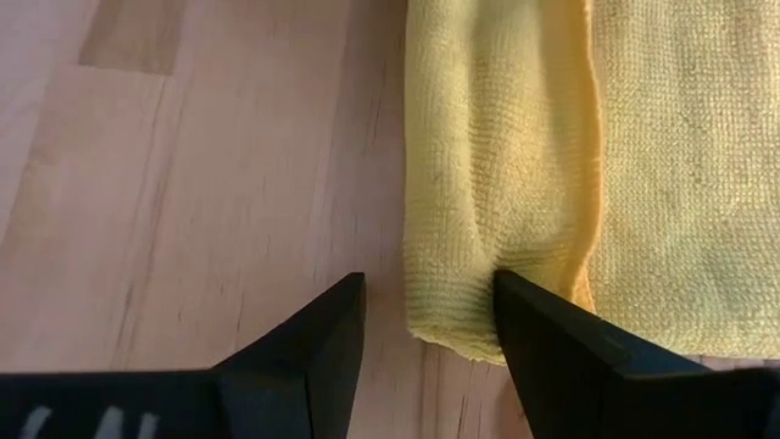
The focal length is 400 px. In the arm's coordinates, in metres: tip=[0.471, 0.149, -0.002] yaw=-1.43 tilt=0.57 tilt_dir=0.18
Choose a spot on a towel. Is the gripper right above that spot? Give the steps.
Towel: at (538, 103)
Spot straight below the gripper: (429, 288)
Gap right in the picture ≈ 0.030 m
Gap up in the picture ≈ 0.050 m
Picture right, in the arm's axes = (cos(yaw), sin(yaw)) = (cos(-1.43), sin(-1.43)) = (0.140, -0.990)
Picture up, in the arm's axes = (-sin(yaw), cos(yaw)) = (0.990, 0.140)
Move = gap right × picture right + gap up × picture up = 0.030 × (0.140, -0.990) + 0.050 × (0.990, 0.140) = (0.054, -0.023) m
Target = tip + move = (0.471, 0.149) + (0.054, -0.023) = (0.525, 0.126) m
Length of the move = √(0.054² + (-0.023)²) = 0.059 m
Lined up (within 0.02 m)? 0.059 ≥ 0.02, so no
